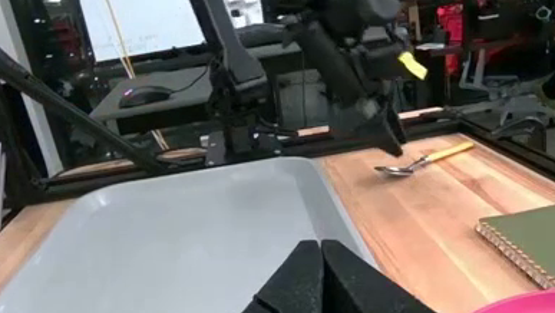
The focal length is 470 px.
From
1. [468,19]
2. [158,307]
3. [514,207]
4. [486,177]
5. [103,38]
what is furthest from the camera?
[103,38]

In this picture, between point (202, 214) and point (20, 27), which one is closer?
point (202, 214)

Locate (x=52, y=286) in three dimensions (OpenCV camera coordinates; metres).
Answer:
(-0.242, 0.140, 0.493)

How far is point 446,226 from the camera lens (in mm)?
507

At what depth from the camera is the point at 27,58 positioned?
3.015 metres

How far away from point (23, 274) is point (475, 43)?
2.331m

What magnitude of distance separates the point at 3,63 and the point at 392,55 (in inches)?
22.50

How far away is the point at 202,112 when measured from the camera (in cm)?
113.1

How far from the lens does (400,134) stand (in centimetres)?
64.1

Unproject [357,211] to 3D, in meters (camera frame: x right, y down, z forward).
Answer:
(0.099, 0.068, 0.569)

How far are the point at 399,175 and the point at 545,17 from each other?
6.776 ft

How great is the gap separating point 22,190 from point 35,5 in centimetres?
274.5

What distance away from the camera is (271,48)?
114.4cm

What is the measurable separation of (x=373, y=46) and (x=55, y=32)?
3.073 metres

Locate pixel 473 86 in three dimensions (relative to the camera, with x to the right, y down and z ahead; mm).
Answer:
(1410, -496, 3346)

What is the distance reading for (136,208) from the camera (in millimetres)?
671

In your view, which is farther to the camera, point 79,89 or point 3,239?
point 79,89

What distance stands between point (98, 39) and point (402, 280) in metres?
2.849

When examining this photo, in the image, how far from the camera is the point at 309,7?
0.597 metres

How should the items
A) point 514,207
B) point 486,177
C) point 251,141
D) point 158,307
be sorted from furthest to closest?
point 251,141 → point 486,177 → point 514,207 → point 158,307

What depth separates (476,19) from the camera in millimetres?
2264

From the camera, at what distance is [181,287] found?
462 millimetres
